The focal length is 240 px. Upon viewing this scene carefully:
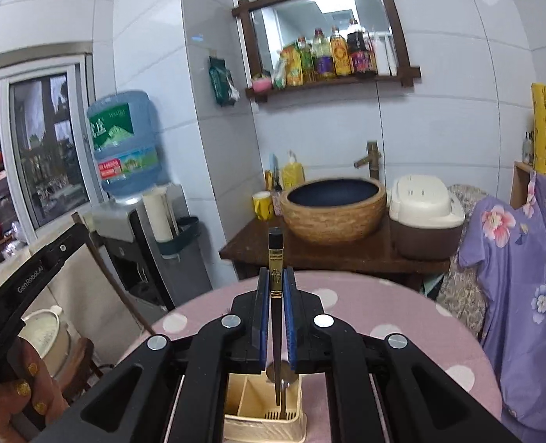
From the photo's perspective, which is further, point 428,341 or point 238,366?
point 428,341

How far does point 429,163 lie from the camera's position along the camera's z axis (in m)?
0.851

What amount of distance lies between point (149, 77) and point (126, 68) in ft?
0.665

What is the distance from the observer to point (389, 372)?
60 millimetres

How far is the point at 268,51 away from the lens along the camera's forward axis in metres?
0.904

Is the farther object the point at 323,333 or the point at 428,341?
the point at 428,341

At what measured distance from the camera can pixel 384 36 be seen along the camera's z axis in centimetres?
65.1

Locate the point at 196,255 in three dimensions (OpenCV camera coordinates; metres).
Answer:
(-0.330, 0.147, 0.992)

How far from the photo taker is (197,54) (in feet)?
2.268

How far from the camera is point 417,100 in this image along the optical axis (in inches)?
29.85

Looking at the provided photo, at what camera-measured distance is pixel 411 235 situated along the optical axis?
1.813 ft

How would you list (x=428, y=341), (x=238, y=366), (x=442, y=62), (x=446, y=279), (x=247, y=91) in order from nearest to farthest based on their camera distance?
(x=238, y=366), (x=428, y=341), (x=446, y=279), (x=442, y=62), (x=247, y=91)

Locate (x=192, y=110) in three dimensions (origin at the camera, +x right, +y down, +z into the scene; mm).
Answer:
(-279, -383, 735)

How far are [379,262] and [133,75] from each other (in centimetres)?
119.0

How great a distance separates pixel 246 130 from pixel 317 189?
418mm

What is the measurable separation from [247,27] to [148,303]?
1310 mm

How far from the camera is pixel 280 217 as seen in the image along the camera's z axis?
3.423 feet

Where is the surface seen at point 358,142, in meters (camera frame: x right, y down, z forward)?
(0.366, -0.337, 0.941)

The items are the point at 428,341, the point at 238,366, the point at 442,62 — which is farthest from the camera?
the point at 442,62

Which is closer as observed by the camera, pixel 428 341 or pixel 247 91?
pixel 428 341

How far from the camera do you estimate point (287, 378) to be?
23.5cm

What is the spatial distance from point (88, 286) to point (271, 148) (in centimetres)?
106.5

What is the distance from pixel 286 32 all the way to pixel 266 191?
765 millimetres
